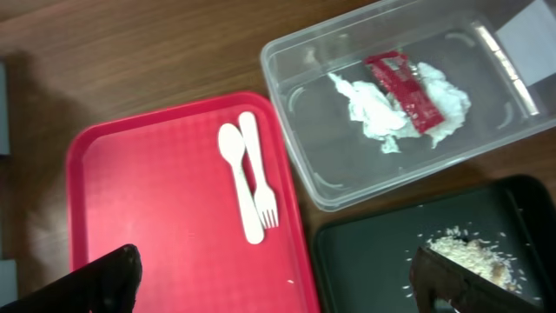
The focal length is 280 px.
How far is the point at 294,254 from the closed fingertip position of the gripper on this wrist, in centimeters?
27.1

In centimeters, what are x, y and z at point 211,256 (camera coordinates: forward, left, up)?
(35.8, 8.1, -12.8)

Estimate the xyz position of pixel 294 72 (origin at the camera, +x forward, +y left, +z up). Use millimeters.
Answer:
(388, -26, 114)

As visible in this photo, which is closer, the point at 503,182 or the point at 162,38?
the point at 503,182

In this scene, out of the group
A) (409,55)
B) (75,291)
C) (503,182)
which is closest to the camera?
(75,291)

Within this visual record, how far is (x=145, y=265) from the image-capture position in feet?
1.19

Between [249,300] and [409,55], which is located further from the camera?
[409,55]

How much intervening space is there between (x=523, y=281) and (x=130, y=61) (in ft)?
1.96

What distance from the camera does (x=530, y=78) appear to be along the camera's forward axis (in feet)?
1.01

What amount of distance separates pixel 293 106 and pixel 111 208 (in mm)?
284

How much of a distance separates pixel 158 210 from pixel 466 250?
388mm

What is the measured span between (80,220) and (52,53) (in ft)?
0.90

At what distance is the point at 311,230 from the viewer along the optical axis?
14.01 inches

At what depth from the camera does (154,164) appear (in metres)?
0.39

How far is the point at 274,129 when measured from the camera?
38.4cm

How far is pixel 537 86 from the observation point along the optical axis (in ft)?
0.99

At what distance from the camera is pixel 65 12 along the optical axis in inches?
18.09

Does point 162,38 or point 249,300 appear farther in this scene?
point 162,38

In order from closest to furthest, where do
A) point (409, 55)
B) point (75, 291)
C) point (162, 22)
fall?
point (75, 291), point (409, 55), point (162, 22)

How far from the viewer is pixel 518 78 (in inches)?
12.76

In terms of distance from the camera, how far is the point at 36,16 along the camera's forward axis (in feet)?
1.52

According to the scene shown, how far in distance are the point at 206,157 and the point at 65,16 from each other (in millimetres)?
348

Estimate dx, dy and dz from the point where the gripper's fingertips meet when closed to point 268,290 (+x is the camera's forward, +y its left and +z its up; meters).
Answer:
(0.248, 0.008, -0.130)

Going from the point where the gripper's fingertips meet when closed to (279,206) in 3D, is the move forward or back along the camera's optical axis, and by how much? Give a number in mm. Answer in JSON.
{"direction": "forward", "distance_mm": 270}

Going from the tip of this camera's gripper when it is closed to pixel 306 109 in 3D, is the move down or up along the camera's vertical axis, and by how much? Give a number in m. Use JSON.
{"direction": "up", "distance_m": 0.098}

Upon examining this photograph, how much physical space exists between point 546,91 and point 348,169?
0.22 metres

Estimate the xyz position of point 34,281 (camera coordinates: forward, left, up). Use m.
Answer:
(0.369, 0.318, -0.166)
